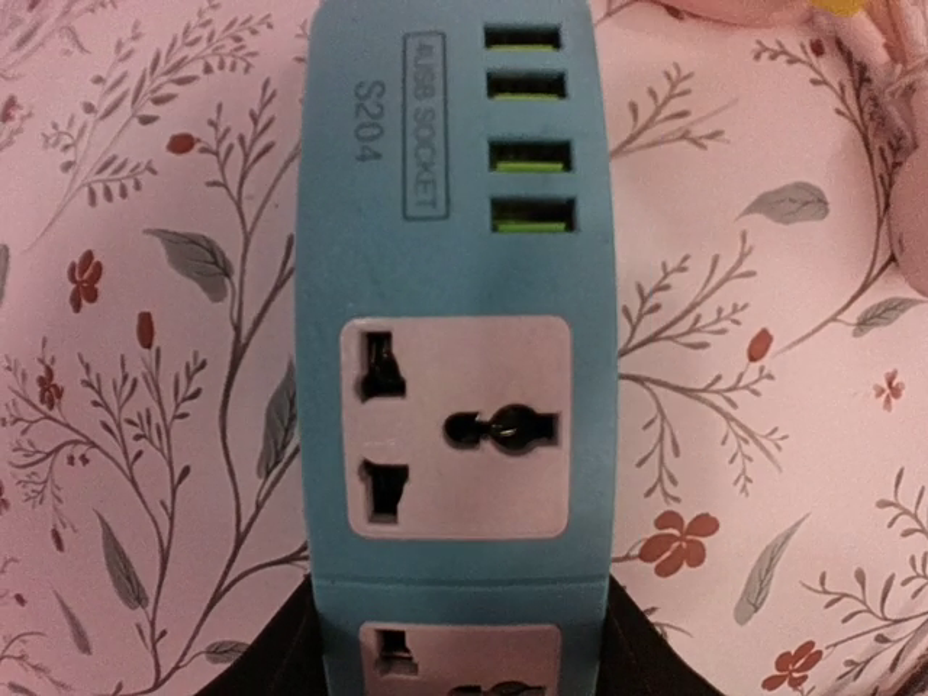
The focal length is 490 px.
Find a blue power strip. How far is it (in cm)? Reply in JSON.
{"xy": [458, 341], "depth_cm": 6.8}
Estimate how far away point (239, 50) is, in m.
0.107
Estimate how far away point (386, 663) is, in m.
0.070
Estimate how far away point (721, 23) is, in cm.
9.7
